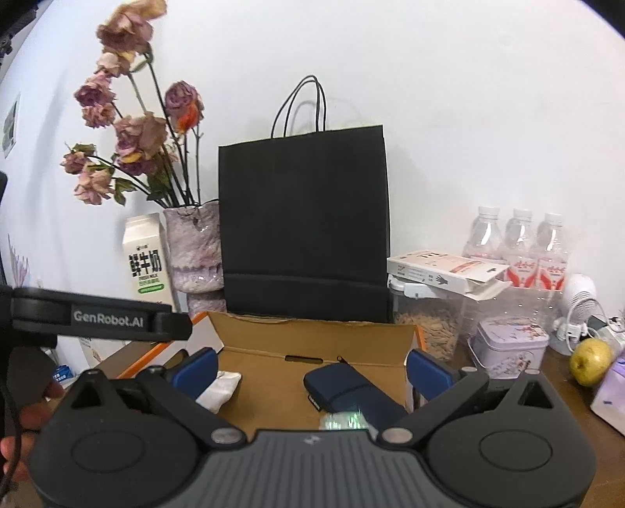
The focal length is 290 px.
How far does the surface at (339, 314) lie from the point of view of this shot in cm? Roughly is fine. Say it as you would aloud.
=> forty centimetres
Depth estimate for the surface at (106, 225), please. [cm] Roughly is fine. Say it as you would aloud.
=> sixty-seven centimetres
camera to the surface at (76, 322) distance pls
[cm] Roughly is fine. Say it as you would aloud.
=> eleven centimetres
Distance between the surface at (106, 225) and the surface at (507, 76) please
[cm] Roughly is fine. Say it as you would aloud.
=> one hundred centimetres
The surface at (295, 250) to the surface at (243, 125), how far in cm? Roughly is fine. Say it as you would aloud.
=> twenty-eight centimetres
